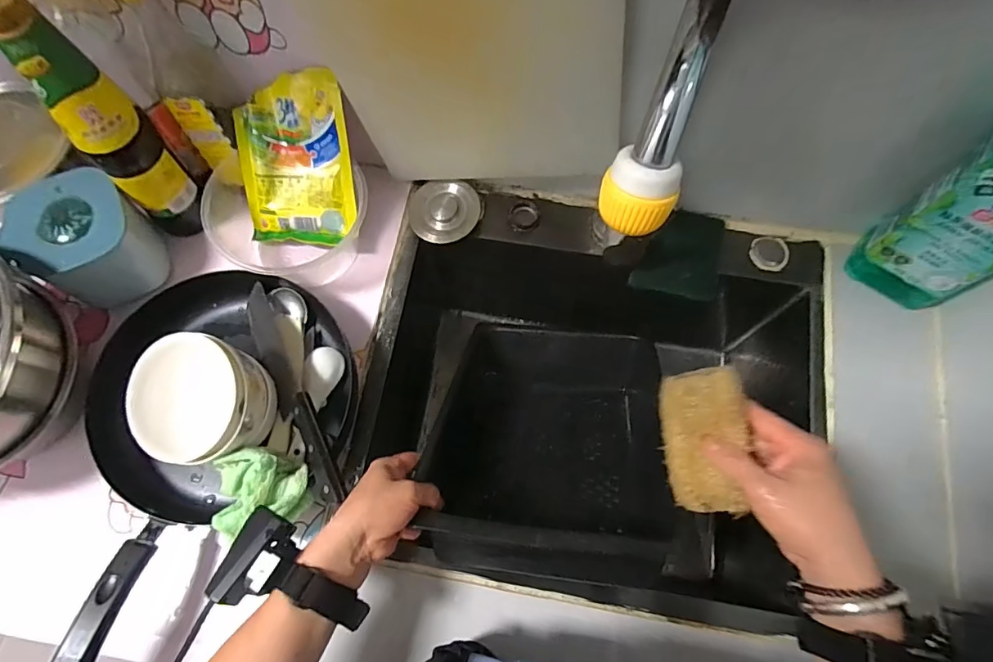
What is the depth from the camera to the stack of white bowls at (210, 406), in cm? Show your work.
Opposite edges: (124, 398), (277, 398)
Physical size parallel to the image plane ≈ 14.2 cm
Size in the image = 277 − 124 = 153 px
Focal length ≈ 490 px
Distance from the camera = focal length × physical size ÷ size in the image = 490 × 14.2 ÷ 153 = 45.5 cm
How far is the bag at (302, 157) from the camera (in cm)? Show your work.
Opposite edges: (286, 72), (313, 246)
Physical size parallel to the image plane ≈ 18.4 cm
Size in the image = √((313 − 286)² + (246 − 72)²) = 176 px
Distance from the camera = focal length × physical size ÷ size in the image = 490 × 18.4 ÷ 176 = 51.2 cm
